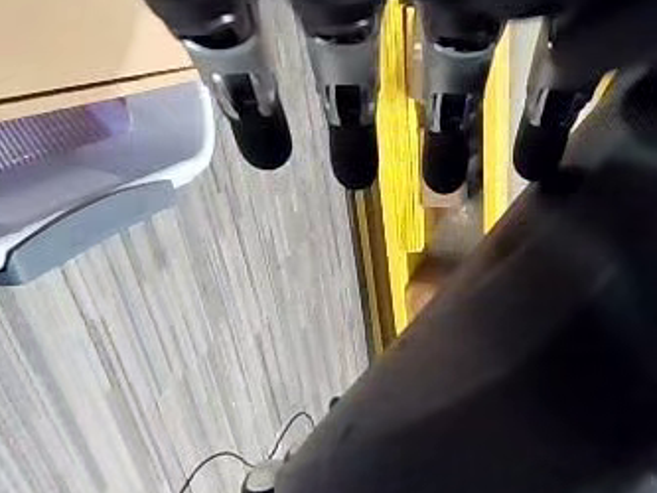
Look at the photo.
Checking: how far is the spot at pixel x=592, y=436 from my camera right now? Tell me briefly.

Measured from the camera, the spot at pixel x=592, y=436 is 8.7 cm away.

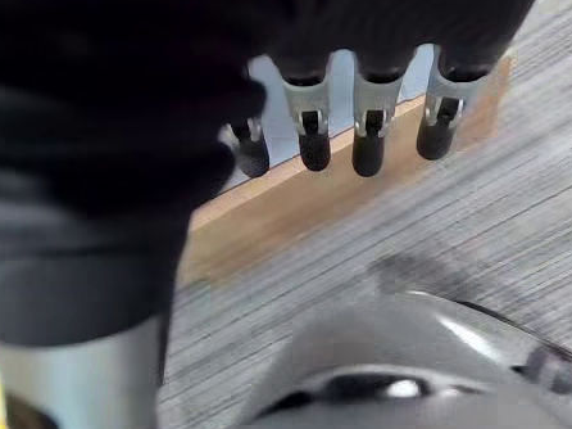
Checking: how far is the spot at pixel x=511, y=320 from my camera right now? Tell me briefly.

Measured from the camera, the spot at pixel x=511, y=320 is 48.0 cm away.

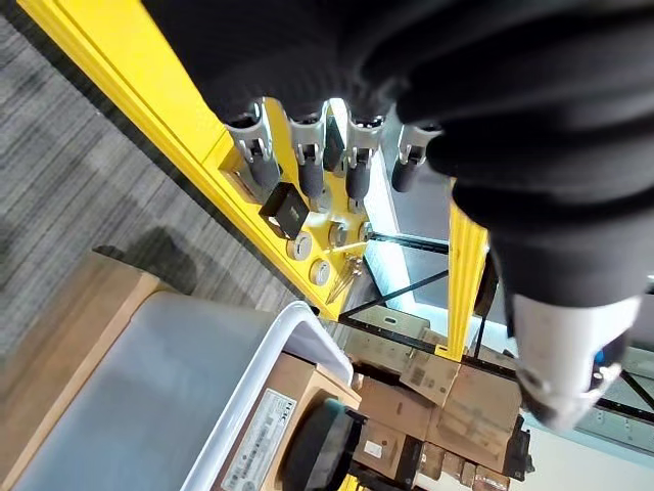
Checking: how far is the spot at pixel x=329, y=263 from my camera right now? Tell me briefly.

Measured from the camera, the spot at pixel x=329, y=263 is 109.8 cm away.

